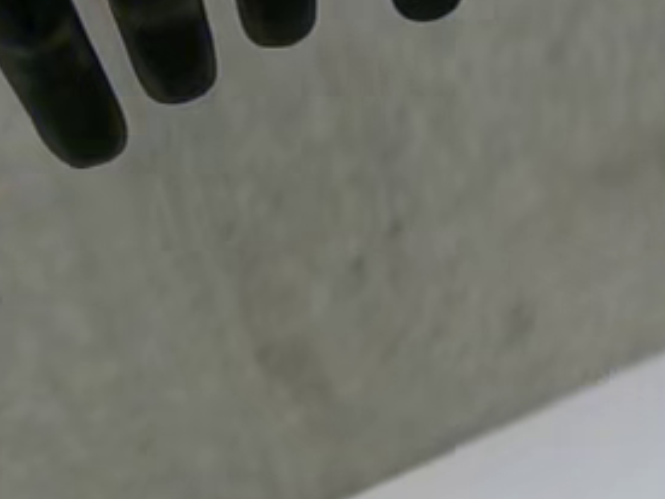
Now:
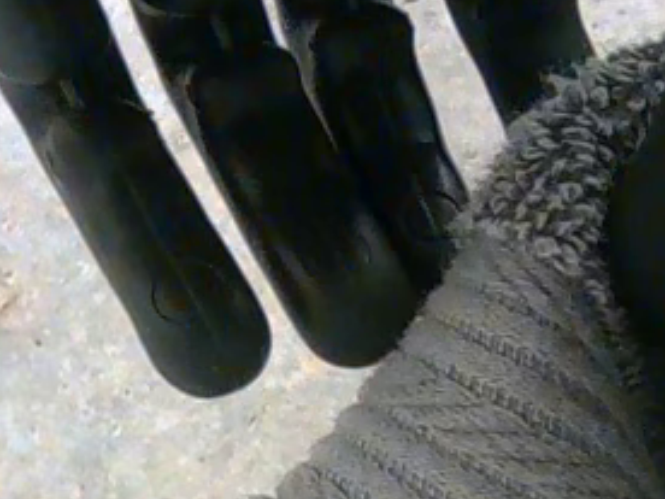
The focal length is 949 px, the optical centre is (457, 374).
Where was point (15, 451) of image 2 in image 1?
out of view
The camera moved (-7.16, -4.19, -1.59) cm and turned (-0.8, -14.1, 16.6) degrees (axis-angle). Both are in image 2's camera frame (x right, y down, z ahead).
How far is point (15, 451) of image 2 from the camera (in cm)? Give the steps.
Match in image 1: out of view, so can't triangulate
Estimated depth: about 56.2 cm
